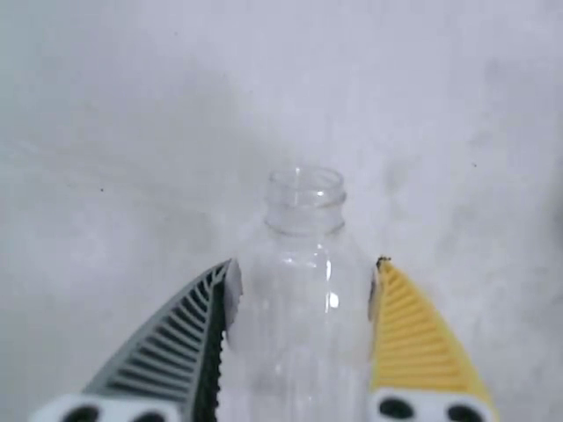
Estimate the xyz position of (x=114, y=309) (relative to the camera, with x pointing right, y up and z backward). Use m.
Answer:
(-0.068, -0.038, -0.163)

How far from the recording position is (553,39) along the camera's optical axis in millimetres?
153

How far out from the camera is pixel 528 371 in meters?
0.16

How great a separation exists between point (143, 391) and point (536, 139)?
6.34 inches

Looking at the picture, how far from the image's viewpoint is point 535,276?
160 millimetres

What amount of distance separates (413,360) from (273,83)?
110 mm

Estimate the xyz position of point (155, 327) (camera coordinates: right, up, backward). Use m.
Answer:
(-0.033, -0.029, -0.103)

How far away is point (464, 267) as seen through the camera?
16.0cm

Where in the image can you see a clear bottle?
(303, 202)

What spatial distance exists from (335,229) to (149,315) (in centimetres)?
8.4

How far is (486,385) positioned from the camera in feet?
0.54

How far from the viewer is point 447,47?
15.3 cm

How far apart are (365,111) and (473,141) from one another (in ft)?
0.14

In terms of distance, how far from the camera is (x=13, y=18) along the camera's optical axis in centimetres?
15.8

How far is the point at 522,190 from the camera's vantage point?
15.7 centimetres
